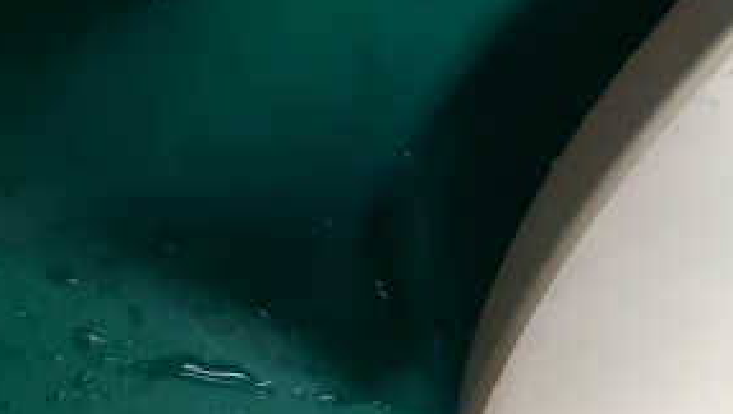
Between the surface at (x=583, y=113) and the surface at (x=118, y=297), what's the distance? Around 5.2cm
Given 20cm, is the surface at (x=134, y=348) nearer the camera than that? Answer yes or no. Yes
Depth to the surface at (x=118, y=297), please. Around 8.9cm
